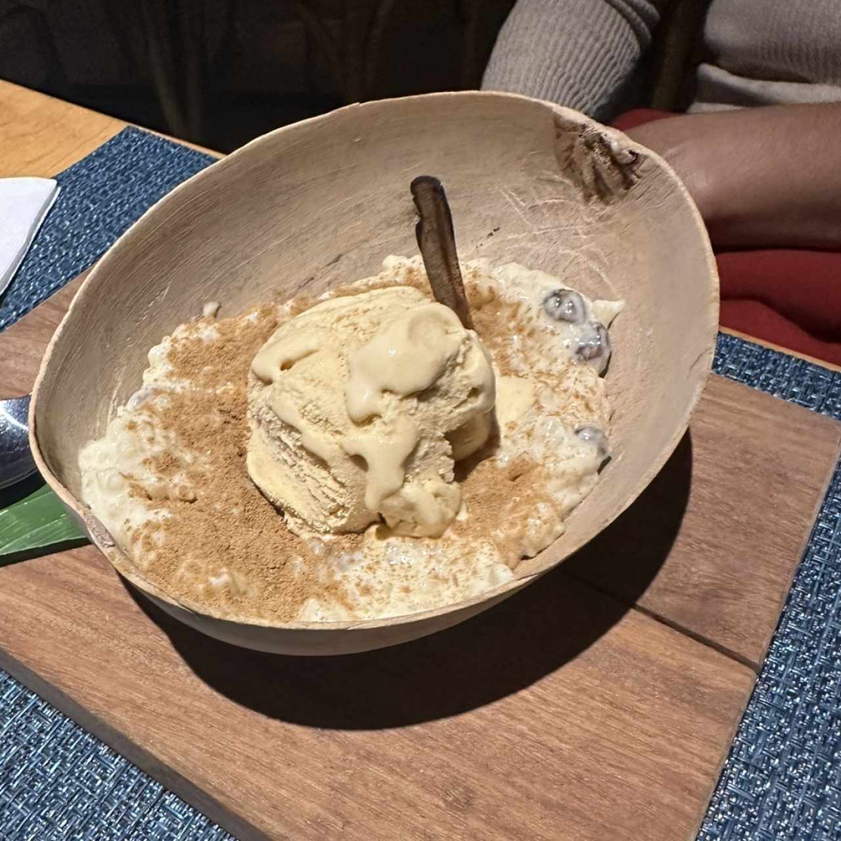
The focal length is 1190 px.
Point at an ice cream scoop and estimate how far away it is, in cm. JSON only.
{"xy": [368, 412], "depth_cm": 26.6}
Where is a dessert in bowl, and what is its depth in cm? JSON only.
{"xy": [324, 401], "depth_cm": 27.1}
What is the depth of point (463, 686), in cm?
26.6
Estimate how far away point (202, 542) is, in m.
0.26
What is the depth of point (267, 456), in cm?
28.5
